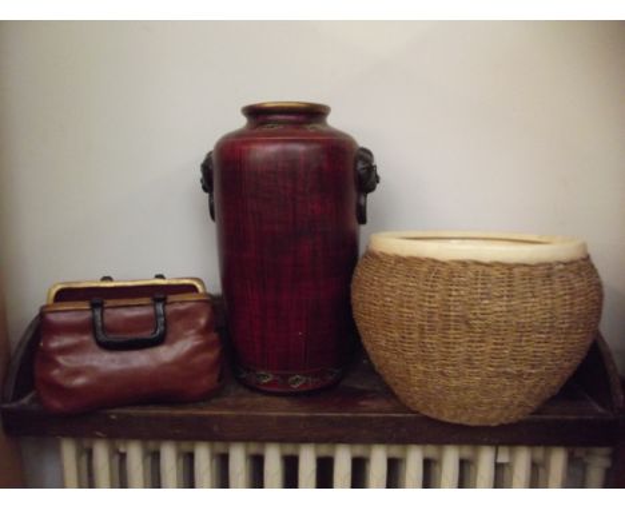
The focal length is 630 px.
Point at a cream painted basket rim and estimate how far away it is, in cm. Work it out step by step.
Position in the image: (478, 247)
Opposite edges: (369, 242), (585, 250)
Span in the image = sqrt((585 - 369)**2 + (250 - 242)**2) = 216 px
Actual span ~ 28.1 cm
Distance = focal length * actual span / span in the image = 630 * 28.1 / 216 = 82.0 cm
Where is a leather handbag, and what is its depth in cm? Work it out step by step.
Position in the image: (126, 345)
Opposite edges: (36, 355), (217, 334)
Span in the image = sqrt((217 - 36)**2 + (355 - 334)**2) = 182 px
Actual span ~ 25.4 cm
Distance = focal length * actual span / span in the image = 630 * 25.4 / 182 = 87.9 cm
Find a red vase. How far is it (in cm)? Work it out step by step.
Position in the image: (287, 242)
Opposite edges: (287, 103), (290, 391)
Span in the image = sqrt((290 - 287)**2 + (391 - 103)**2) = 288 px
Actual span ~ 40.9 cm
Distance = focal length * actual span / span in the image = 630 * 40.9 / 288 = 89.5 cm
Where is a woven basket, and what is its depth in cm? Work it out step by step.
Position in the image: (476, 318)
Opposite edges: (355, 315), (596, 323)
Span in the image = sqrt((596 - 355)**2 + (323 - 315)**2) = 241 px
Actual span ~ 30.4 cm
Distance = focal length * actual span / span in the image = 630 * 30.4 / 241 = 79.5 cm
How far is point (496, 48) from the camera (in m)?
1.052
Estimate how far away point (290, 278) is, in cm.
89.0
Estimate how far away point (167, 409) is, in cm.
90.1
